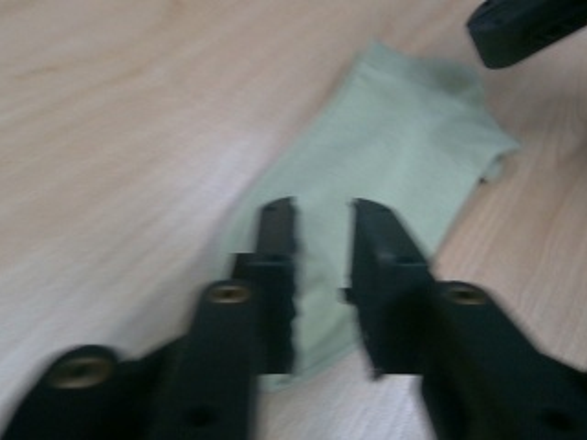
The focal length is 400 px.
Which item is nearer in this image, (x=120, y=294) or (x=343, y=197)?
(x=120, y=294)

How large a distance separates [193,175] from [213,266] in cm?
4.4

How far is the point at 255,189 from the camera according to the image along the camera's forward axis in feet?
0.581

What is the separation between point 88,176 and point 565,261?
0.724ft

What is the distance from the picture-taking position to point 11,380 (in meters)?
0.125

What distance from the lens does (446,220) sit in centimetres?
18.9

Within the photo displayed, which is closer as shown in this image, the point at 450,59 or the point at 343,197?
the point at 343,197

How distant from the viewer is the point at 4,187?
155 mm

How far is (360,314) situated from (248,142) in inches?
4.71

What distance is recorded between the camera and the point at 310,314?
0.155 m

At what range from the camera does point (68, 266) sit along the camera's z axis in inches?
5.72

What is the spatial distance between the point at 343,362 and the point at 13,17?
0.230m

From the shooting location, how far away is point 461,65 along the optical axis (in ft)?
0.807

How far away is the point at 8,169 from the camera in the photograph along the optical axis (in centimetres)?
15.9

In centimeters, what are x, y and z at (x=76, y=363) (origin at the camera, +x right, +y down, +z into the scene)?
(-3.3, 2.2, 6.0)

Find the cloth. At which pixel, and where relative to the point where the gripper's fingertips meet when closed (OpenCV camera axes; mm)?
[393, 156], offset (42, -39, 86)

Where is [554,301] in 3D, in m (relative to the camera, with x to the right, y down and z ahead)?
(0.117, 0.037, 0.179)

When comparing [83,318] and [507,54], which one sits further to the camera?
[507,54]
